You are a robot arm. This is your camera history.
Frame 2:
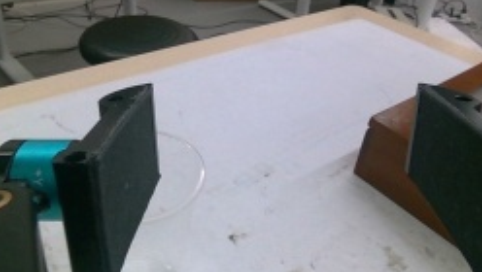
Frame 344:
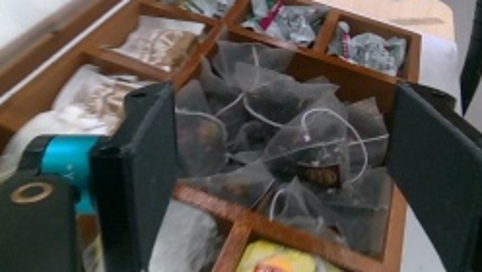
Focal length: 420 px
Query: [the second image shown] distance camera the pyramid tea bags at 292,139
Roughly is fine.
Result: 211 mm, roughly.
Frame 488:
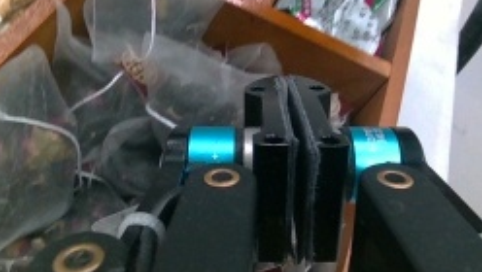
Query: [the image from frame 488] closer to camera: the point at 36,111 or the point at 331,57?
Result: The point at 36,111, it seems.
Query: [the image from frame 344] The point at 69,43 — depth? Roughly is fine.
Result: Depth: 237 mm.
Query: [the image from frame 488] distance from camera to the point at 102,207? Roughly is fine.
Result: The depth is 127 mm.
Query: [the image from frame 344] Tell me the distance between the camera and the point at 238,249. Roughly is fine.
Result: Maybe 169 mm.
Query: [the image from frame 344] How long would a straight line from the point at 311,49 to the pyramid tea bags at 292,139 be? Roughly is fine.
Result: They're about 81 mm apart.
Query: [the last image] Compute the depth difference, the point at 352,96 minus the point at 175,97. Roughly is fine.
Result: Something like 32 mm.
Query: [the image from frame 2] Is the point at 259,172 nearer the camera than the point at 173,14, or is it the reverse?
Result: It looks like the point at 259,172 is nearer.
